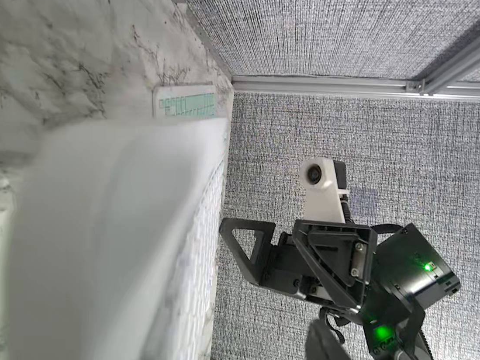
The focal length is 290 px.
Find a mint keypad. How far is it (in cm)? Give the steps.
Position in the image: (189, 104)
Edges: (187, 85), (188, 118)
Size in pixels = √((188 − 187)² + (118 − 85)²) = 33 px
True size ≈ 4.8 cm
Depth = focal length × true size ÷ size in pixels = 290 × 4.8 ÷ 33 = 42.2 cm
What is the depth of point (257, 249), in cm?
29.5
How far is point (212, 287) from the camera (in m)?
0.72
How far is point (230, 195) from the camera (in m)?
0.82
